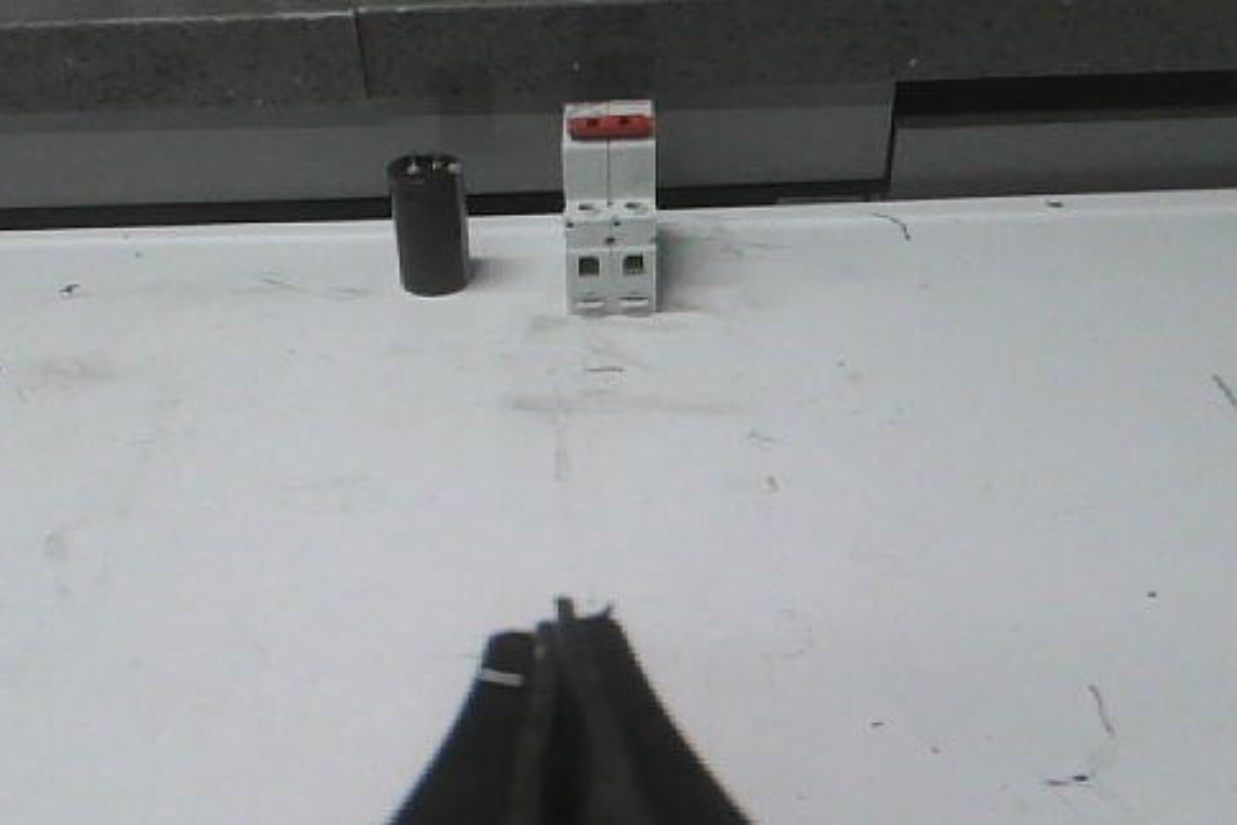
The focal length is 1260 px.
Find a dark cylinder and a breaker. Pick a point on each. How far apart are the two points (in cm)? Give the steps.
Dark cylinder: at (426, 221), depth: about 50.2 cm
Breaker: at (610, 211), depth: about 47.3 cm
Gap in the image plane: about 7.2 cm
Depth gap = 50.2 - 47.3 = 2.9 cm
Straight-line distance = sqrt(gap in the image plane^2 + depth gap^2) = sqrt(7.2^2 + 2.9^2) = 7.8 cm
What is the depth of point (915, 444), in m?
0.41
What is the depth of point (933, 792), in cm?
29.7
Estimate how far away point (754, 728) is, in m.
0.32
